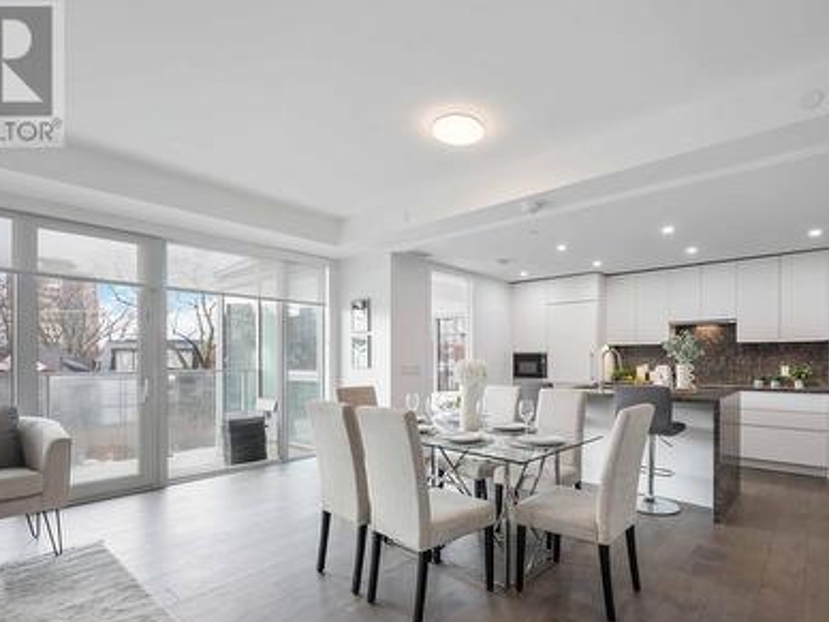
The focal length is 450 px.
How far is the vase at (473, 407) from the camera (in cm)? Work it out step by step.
Edges: (472, 382), (469, 431)
Physical span ≈ 32.7 cm
Apparent span = √((472 - 469)² + (431 - 382)²) = 49 px
Depth = focal length × physical span / apparent span = 450 × 32.7 / 49 = 300.3 cm
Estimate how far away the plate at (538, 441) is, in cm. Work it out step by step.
Edges: (516, 440), (566, 440)
Physical span ≈ 28.6 cm
Apparent span = 566 - 516 = 50 px
Depth = focal length × physical span / apparent span = 450 × 28.6 / 50 = 257.4 cm
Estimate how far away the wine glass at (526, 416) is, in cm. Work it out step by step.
Edges: (527, 400), (527, 428)
Physical span ≈ 18.7 cm
Apparent span = 428 - 400 = 28 px
Depth = focal length × physical span / apparent span = 450 × 18.7 / 28 = 300.5 cm
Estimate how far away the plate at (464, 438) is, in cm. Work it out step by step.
Edges: (441, 437), (486, 439)
Physical span ≈ 27.4 cm
Apparent span = √((486 - 441)² + (439 - 437)²) = 45 px
Depth = focal length × physical span / apparent span = 450 × 27.4 / 45 = 274.0 cm
